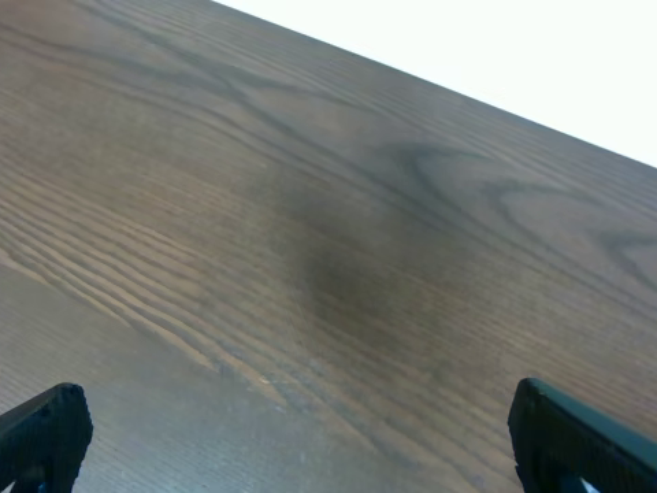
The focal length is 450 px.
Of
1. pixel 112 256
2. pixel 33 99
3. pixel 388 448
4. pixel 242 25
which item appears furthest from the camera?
pixel 242 25

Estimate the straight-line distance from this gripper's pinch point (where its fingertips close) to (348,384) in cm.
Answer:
26.0

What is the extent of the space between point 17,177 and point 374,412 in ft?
1.218

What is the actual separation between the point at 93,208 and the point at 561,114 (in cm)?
44.4

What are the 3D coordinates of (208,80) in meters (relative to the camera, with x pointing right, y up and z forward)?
(-0.123, 0.170, 0.444)

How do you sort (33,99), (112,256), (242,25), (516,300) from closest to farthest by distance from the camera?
1. (112,256)
2. (516,300)
3. (33,99)
4. (242,25)

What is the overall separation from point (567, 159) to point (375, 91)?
0.648 feet

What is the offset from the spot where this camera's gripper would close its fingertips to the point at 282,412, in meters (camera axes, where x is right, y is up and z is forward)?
(-0.025, -0.090, 0.235)

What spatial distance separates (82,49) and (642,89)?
527 millimetres

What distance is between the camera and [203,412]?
0.322 metres

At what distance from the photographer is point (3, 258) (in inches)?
13.74

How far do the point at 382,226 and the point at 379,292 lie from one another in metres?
0.061

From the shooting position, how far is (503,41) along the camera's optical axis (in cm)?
40.1

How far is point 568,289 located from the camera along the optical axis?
39.6 cm

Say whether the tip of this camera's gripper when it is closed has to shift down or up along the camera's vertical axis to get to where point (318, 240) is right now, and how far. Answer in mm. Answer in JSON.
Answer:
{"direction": "up", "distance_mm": 39}

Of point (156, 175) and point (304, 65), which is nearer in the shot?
point (156, 175)

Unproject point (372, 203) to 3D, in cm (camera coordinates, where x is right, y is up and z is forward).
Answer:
(3.9, 3.9, 40.8)

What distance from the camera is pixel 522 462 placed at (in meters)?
0.094

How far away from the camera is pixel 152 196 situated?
387 millimetres

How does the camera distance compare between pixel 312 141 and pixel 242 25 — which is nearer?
pixel 312 141

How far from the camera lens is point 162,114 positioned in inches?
16.59

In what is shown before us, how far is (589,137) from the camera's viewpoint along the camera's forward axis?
45.6cm

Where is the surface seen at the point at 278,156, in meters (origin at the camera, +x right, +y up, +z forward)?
(-0.048, 0.084, 0.416)

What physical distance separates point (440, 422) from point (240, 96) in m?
0.345

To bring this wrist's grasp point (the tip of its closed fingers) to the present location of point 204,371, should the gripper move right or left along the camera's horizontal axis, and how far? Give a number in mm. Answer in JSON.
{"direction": "left", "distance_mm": 86}

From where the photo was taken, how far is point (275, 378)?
0.338m

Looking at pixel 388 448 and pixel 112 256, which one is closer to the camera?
pixel 388 448
